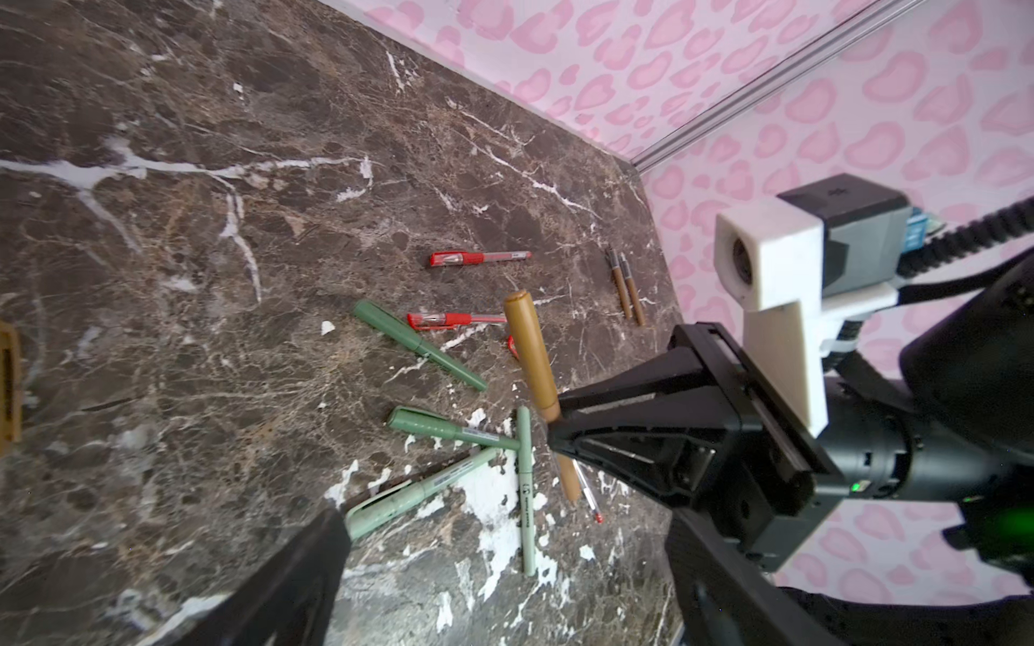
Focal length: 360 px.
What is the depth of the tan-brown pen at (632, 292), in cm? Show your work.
True span ≈ 12.5 cm
Opposite edges: (621, 253), (642, 325)
Span in the image = √((642 - 621)² + (325 - 253)²) = 75 px
Distance = focal length · true span / span in the image = 360 · 12.5 / 75 = 60.0 cm
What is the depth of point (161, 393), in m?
0.194
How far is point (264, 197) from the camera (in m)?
0.255
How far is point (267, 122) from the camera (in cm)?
27.0
